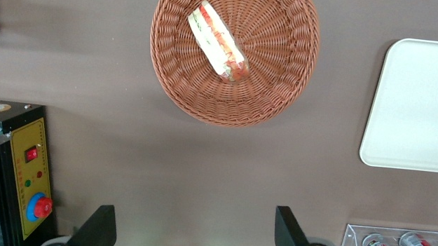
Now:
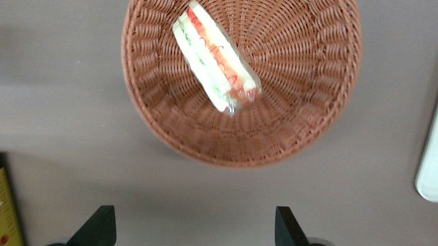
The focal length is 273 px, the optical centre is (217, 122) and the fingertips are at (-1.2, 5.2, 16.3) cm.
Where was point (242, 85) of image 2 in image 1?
[235, 59]
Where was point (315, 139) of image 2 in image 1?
[285, 107]
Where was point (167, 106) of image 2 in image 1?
[178, 77]
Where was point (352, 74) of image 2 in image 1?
[312, 62]
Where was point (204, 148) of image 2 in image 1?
[203, 109]
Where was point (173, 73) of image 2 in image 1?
[184, 52]
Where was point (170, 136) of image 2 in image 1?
[179, 97]
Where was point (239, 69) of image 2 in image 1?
[234, 49]
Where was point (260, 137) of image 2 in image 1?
[245, 105]
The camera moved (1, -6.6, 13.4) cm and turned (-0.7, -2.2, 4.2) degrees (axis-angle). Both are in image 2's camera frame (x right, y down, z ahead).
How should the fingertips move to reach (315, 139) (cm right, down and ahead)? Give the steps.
In image 1: (285, 107)
Lens distortion: small
Without the rotation = (285, 107) rotated by (0.7, 2.2, -4.2) degrees = (295, 98)
Shift in y = 98 − 139 = -41 px
Pixels from centre = 98 − 122 = -24 px
Depth = (focal length × move down − pixels from centre × move ahead) / shift = (273 × (-6.6) − (-24) × 13.4) / (-41) = (-1801.8 − (-321.6)) / (-41) = -1480.2 / (-41) = 36.1 cm
Right of the camera = (x − centre x) × depth / focal length = (315 − 217) × 36.1 / 273 = 13.0 cm
Down from the camera = (y − centre y) × depth / focal length = (139 − 122) × 36.1 / 273 = 2.2 cm
Offset = (right, down, depth) − fingertips = (13.0, 2.2, 36.1) − (-1.2, 5.2, 16.3) = (14.2, -3.0, 19.8) cm
Is that point where the fingertips would close? no
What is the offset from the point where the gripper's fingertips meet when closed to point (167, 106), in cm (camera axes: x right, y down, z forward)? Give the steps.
In image 1: (178, 77)
Lens distortion: small
Without the rotation = (178, 77) rotated by (0.7, 2.2, -4.2) degrees = (185, 76)
Shift in y = 76 − 106 = -30 px
Pixels from centre = 76 − 122 = -46 px
Depth = (focal length × move down − pixels from centre × move ahead) / shift = (273 × (-6.6) − (-46) × 13.4) / (-30) = (-1801.8 − (-616.4)) / (-30) = -1185.4 / (-30) = 39.5 cm
Right of the camera = (x − centre x) × depth / focal length = (167 − 217) × 39.5 / 273 = -7.2 cm
Down from the camera = (y − centre y) × depth / focal length = (106 − 122) × 39.5 / 273 = -2.3 cm
Offset = (right, down, depth) − fingertips = (-7.2, -2.3, 39.5) − (-1.2, 5.2, 16.3) = (-6.0, -7.5, 23.2) cm
Is that point where the fingertips would close? no
